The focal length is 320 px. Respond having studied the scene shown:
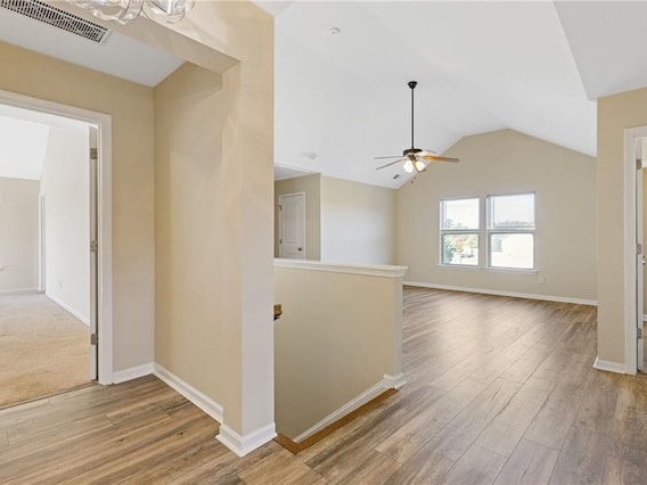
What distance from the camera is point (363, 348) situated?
3041 millimetres

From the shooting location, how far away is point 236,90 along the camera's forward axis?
1.84 meters

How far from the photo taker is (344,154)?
6248mm

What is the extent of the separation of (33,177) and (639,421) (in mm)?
10622

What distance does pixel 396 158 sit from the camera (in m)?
6.72

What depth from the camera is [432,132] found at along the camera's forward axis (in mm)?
6432

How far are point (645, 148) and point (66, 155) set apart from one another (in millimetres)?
8166

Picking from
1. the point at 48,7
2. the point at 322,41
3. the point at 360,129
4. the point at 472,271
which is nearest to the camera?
the point at 48,7

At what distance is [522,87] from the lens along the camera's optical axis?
3322 millimetres

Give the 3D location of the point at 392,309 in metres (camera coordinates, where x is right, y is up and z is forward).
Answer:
(0.59, -0.57, 2.74)

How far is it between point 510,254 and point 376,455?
6042 mm

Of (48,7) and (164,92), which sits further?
(164,92)

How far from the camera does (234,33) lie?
70.0 inches

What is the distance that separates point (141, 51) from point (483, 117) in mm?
5600

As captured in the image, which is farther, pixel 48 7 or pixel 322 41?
pixel 322 41

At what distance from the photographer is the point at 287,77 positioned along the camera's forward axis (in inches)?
165

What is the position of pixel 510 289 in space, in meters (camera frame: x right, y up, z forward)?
(3.84, -0.97, 6.46)

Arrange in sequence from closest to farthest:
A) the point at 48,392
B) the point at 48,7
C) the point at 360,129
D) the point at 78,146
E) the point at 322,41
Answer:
the point at 48,7 → the point at 48,392 → the point at 322,41 → the point at 78,146 → the point at 360,129

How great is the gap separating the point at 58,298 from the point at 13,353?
3082mm

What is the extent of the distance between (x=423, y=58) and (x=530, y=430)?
12.1 feet

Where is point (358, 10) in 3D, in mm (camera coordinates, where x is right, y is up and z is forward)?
(323, 2101, 2931)

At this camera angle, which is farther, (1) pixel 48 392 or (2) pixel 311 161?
(2) pixel 311 161

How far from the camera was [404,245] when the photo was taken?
8.22m
